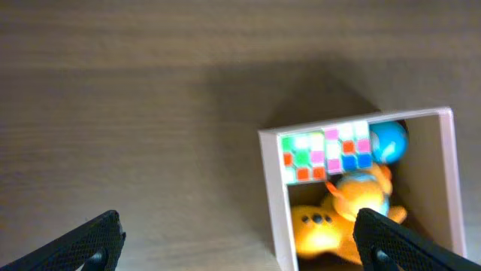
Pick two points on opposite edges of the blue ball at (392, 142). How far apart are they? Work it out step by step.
Real size ≈ 4.6 cm
Edge pixels: (371, 144), (408, 141)
Apparent size = sqrt((408 - 371)^2 + (144 - 141)^2) = 37 px
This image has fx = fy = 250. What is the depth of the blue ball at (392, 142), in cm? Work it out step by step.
Distance = focal length * real size / apparent size = 250 * 4.6 / 37 = 31.1 cm
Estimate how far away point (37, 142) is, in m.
0.314
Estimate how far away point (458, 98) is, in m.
0.361
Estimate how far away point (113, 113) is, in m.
0.321
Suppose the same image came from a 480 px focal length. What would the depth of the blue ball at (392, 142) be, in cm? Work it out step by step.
Distance = focal length * real size / apparent size = 480 * 4.6 / 37 = 59.7 cm
